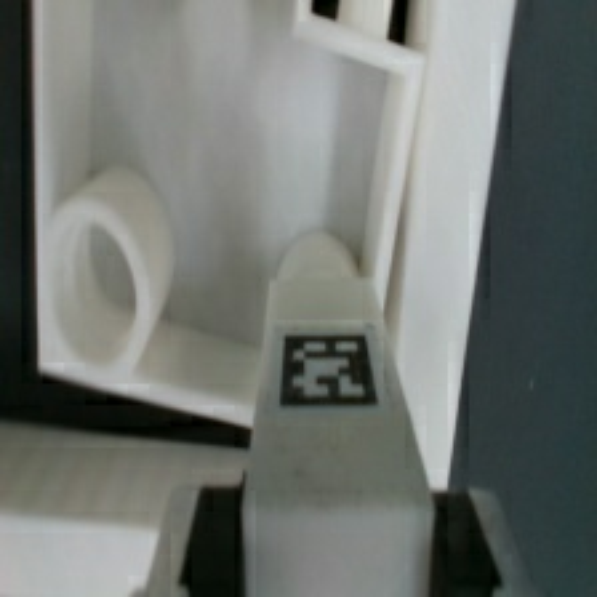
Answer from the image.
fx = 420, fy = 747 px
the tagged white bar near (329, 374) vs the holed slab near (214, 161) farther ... The holed slab.
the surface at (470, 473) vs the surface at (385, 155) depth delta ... 4.2 cm.
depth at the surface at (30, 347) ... 16.1 cm.
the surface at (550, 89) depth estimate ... 14.1 cm.
